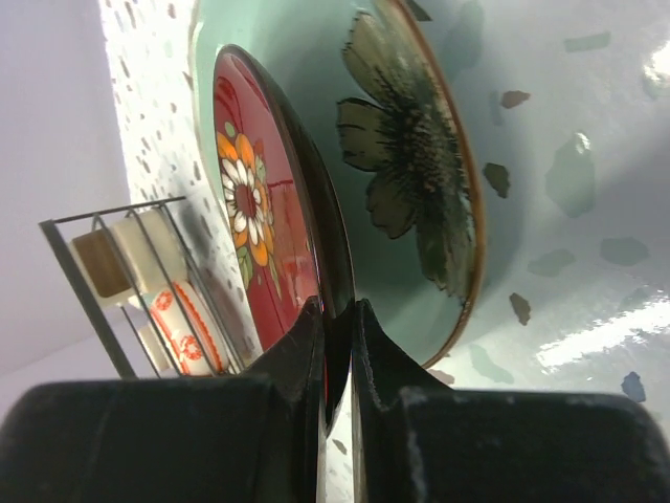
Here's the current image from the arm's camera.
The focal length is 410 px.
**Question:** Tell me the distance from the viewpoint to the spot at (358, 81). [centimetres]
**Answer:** Maybe 15 centimeters.

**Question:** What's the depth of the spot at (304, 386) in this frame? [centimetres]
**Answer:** Roughly 7 centimeters.

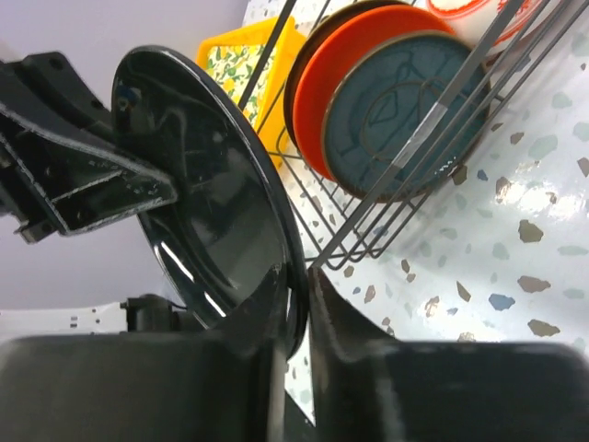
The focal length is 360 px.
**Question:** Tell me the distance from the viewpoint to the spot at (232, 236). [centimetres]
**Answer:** Maybe 19 centimeters.

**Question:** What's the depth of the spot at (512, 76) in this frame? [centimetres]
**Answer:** Roughly 30 centimeters.

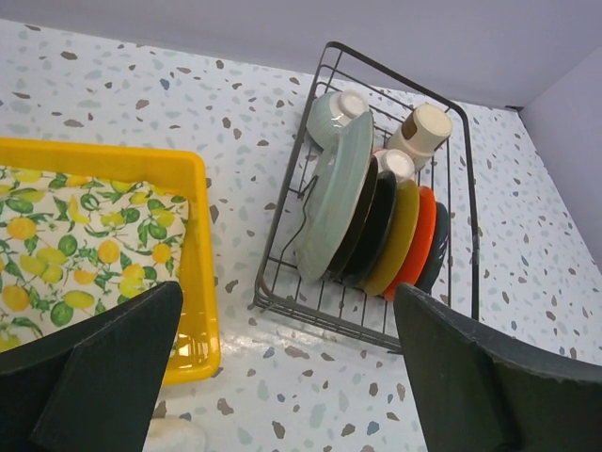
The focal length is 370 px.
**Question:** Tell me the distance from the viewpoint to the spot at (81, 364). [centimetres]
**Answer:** Maybe 8 centimeters.

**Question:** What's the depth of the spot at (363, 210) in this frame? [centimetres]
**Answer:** Roughly 37 centimeters.

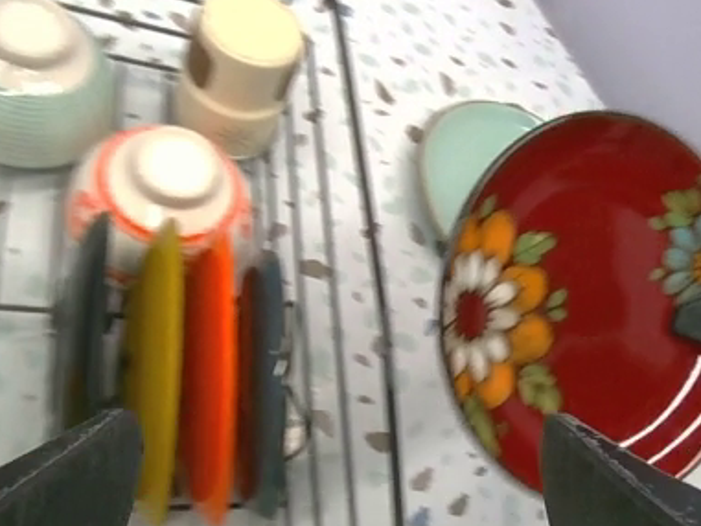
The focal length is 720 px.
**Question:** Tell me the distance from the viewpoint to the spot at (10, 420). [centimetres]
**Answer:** Maybe 38 centimeters.

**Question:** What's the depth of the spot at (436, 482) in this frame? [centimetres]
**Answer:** Roughly 46 centimeters.

